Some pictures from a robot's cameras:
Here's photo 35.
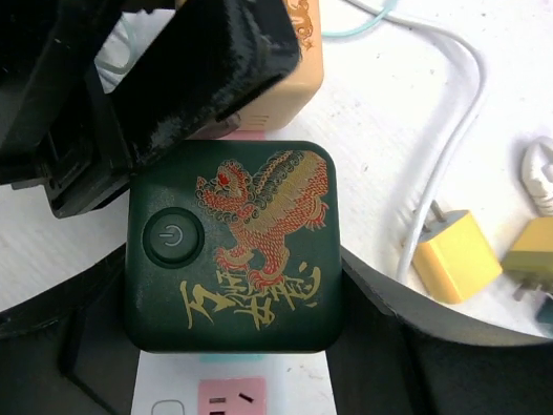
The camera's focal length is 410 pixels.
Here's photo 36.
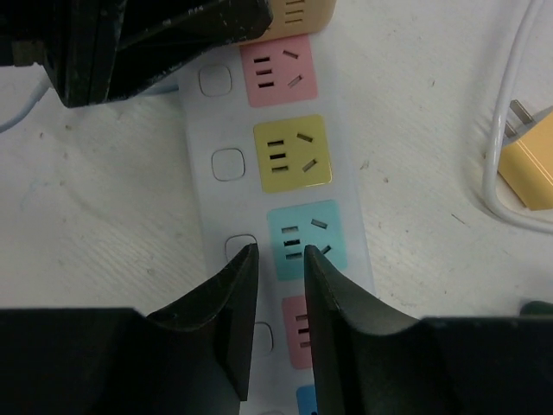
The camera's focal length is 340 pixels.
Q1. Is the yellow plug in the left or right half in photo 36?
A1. right

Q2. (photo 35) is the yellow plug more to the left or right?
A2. right

